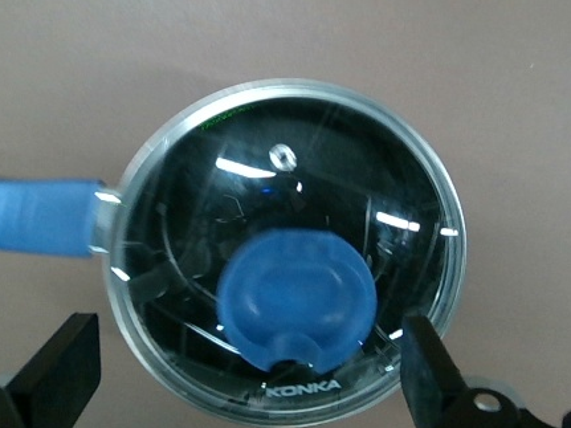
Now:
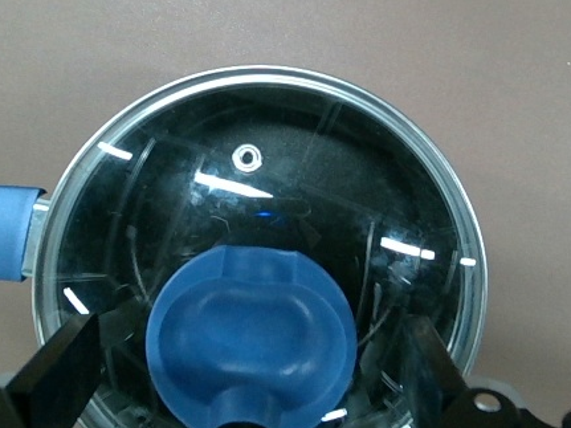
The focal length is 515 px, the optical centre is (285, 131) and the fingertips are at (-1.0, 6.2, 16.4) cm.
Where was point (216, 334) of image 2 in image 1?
[270, 296]
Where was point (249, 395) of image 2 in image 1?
[295, 339]
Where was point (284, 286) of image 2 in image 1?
[321, 260]
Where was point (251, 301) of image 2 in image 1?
[296, 271]
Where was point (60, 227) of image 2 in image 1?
[127, 213]
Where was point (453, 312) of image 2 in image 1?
[437, 273]
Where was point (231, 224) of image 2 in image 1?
[270, 207]
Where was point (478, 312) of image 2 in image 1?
[459, 274]
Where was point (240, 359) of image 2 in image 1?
[288, 314]
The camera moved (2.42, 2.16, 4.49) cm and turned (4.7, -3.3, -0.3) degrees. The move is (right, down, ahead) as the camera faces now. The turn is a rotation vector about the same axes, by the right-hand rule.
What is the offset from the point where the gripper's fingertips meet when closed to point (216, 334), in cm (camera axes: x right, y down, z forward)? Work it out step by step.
Match in image 1: (270, 296)
Lens distortion: small
With the camera's turn undone = (270, 296) rotated by (-4.7, 3.3, 0.3) degrees = (299, 344)
Disparity in x = 299 − 216 = 83 px
Pixels from centre = 299 − 285 = 14 px
Depth = (focal length × move right − pixels from centre × move ahead) / disparity = (515 × 2.42 − 14 × 4.49) / 83 = (1246.3 − 62.86) / 83 = 1183.44 / 83 = 14.3 cm
Right of the camera = (x − centre x) × depth / focal length = (216 − 285) × 14.3 / 515 = -1.9 cm
Down from the camera = (y − centre y) × depth / focal length = (334 − 131) × 14.3 / 515 = 5.6 cm
From the fingertips = (right, down, depth) − fingertips = (-1.9, 5.6, 14.3) − (-1.0, 6.2, 16.4) = (-0.9, -0.6, -2.1) cm
Would the fingertips close on that exact spot? yes
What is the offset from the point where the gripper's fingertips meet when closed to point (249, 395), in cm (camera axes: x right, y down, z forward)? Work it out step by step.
Match in image 1: (295, 339)
Lens distortion: small
With the camera's turn undone = (295, 339) rotated by (-4.7, 3.3, 0.3) degrees = (324, 391)
Disparity in x = 324 − 249 = 75 px
Pixels from centre = 324 − 285 = 39 px
Depth = (focal length × move right − pixels from centre × move ahead) / disparity = (515 × 2.42 − 39 × 4.49) / 75 = (1246.3 − 175.11) / 75 = 1071.19 / 75 = 14.3 cm
Right of the camera = (x − centre x) × depth / focal length = (249 − 285) × 14.3 / 515 = -1.0 cm
Down from the camera = (y − centre y) × depth / focal length = (395 − 131) × 14.3 / 515 = 7.3 cm
From the fingertips = (right, down, depth) − fingertips = (-1.0, 7.3, 14.3) − (-1.0, 6.2, 16.4) = (0.0, 1.1, -2.1) cm
Would the fingertips close on that exact spot? maybe
